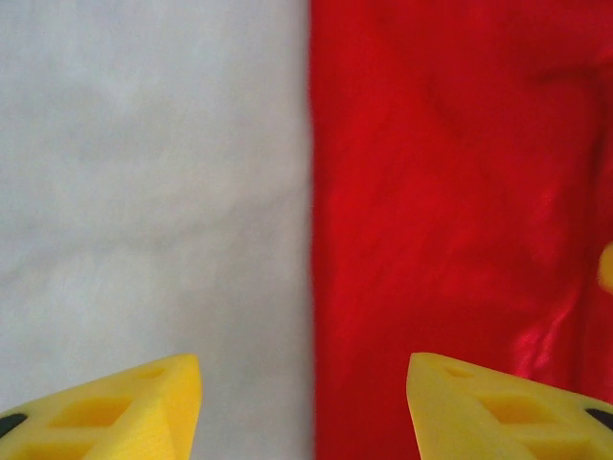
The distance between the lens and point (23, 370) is 14.8 cm.
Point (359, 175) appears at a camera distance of 16.7 cm.
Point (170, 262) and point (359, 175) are 9.0 cm apart.
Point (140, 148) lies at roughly 15.9 cm from the camera.
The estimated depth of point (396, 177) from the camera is 17.0 cm.
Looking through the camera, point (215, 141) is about 16.4 cm away.
